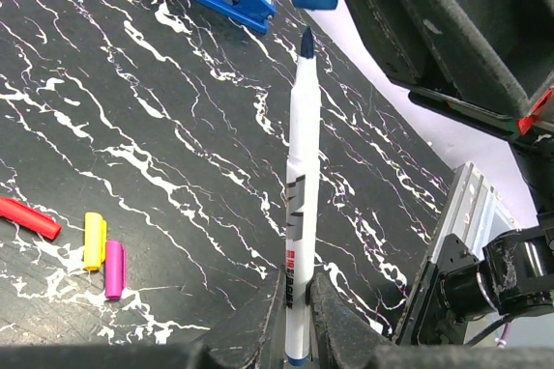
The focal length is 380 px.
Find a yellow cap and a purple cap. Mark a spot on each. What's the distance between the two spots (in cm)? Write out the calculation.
Yellow cap: pixel (95, 237), depth ~ 27.2 cm
Purple cap: pixel (114, 250), depth ~ 27.5 cm
Difference across the image ~ 1.6 cm
Depth difference = 27.5 - 27.2 = 0.3 cm
Distance = sqrt(difference across the image**2 + depth difference**2) = sqrt(1.6**2 + 0.3**2) = 1.6 cm
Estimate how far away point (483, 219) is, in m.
0.621
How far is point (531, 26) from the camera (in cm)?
10.4
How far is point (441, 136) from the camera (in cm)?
65.0
